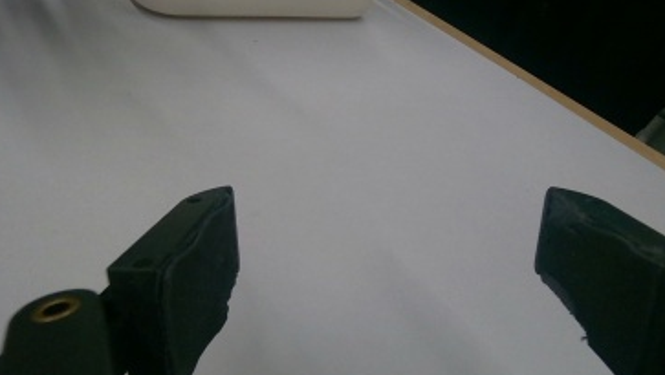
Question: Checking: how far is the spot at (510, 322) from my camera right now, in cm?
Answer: 18.5cm

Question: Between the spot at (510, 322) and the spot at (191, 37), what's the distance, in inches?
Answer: 11.6in

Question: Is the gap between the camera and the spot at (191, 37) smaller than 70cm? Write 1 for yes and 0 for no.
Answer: 1

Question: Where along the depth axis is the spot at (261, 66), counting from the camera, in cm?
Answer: 30.8cm

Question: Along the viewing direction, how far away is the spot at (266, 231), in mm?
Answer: 193mm

